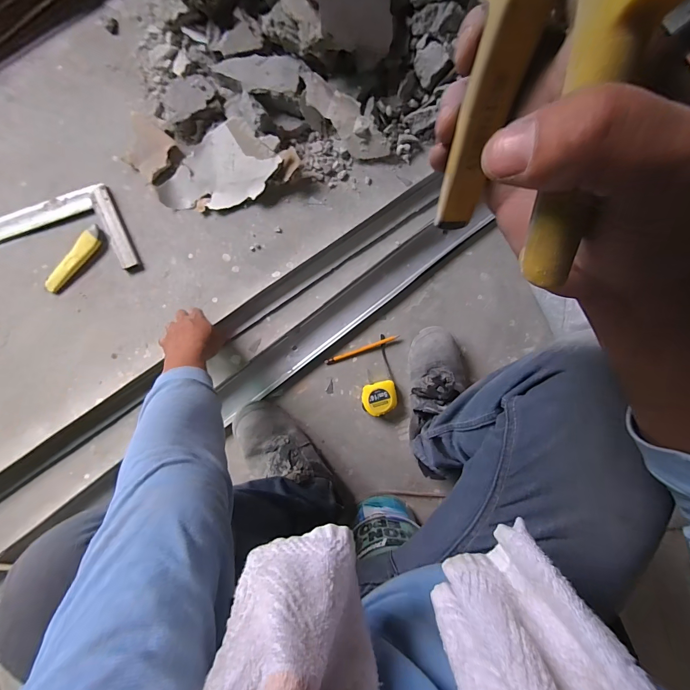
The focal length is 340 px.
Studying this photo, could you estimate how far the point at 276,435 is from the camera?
669 mm

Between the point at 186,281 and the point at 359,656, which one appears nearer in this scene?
the point at 359,656

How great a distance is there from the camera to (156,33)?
65.5 centimetres

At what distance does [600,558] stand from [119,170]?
91.3 cm

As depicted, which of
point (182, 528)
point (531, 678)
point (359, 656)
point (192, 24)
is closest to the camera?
point (531, 678)

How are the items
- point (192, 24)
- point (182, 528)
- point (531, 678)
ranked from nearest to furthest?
1. point (531, 678)
2. point (182, 528)
3. point (192, 24)

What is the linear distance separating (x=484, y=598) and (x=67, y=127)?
3.160 ft

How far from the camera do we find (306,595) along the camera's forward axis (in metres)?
0.196

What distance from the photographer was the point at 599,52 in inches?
3.86

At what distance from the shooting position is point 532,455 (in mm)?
292

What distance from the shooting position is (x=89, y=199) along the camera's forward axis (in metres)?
0.669

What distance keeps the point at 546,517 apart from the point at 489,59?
1.095 feet

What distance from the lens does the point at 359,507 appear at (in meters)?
0.703

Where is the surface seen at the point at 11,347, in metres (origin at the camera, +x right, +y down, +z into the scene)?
(-0.649, 0.006, 0.699)

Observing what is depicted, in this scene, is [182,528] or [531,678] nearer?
[531,678]

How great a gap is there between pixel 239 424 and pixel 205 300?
0.255 meters

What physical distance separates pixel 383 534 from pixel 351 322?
0.404 metres

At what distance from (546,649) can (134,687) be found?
0.224 m

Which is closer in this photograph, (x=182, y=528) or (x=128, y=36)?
(x=182, y=528)

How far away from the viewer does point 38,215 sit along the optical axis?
67.4 centimetres

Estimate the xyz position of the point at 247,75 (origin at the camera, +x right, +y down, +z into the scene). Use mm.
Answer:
(-172, -481, 626)

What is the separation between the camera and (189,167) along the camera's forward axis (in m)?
0.661

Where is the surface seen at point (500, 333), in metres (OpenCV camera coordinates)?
(0.328, -0.024, 0.698)
